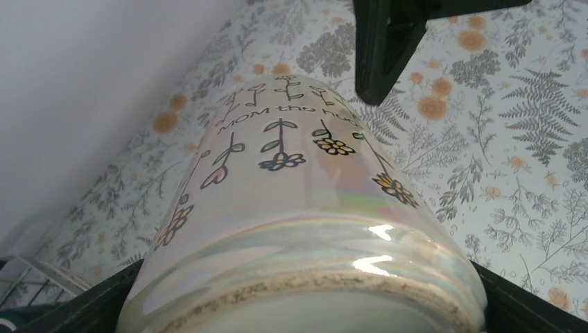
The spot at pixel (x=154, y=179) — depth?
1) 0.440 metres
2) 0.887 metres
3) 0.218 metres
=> 1) 0.440 metres
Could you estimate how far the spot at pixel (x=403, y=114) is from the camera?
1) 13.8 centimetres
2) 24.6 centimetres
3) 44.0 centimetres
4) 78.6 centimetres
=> 3) 44.0 centimetres
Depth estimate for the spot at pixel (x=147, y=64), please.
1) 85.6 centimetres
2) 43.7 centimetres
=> 2) 43.7 centimetres
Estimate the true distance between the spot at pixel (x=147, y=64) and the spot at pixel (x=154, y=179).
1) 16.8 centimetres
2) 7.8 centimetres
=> 1) 16.8 centimetres
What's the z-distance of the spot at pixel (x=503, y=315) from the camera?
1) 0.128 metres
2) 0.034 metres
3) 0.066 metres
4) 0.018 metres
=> 3) 0.066 metres
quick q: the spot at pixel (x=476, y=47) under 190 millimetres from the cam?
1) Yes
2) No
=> 2) No
